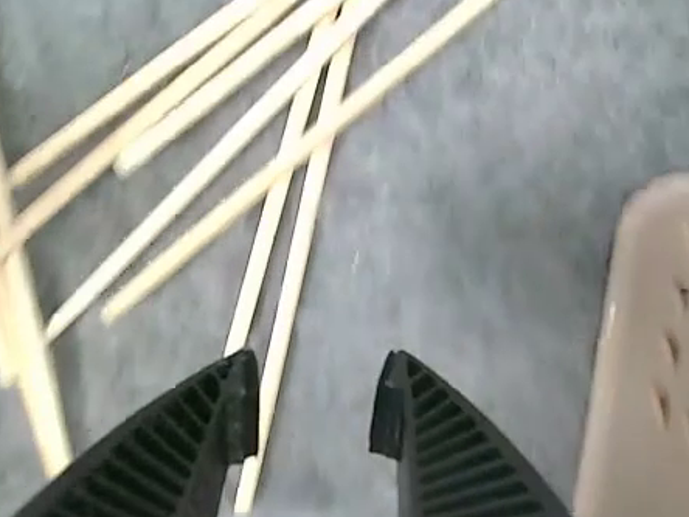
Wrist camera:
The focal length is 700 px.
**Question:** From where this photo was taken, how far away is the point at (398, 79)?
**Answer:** 8.0 inches

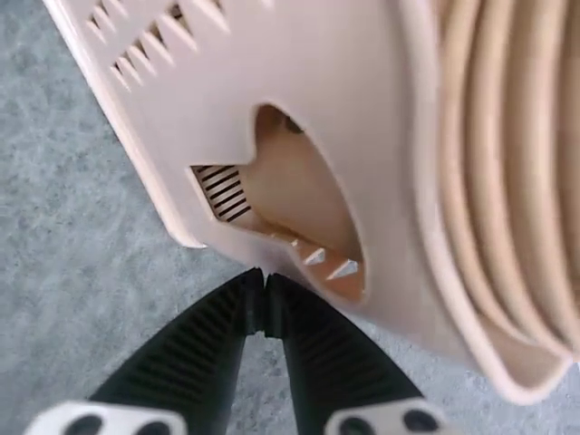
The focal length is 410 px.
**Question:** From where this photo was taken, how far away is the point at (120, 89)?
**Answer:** 6.1 inches

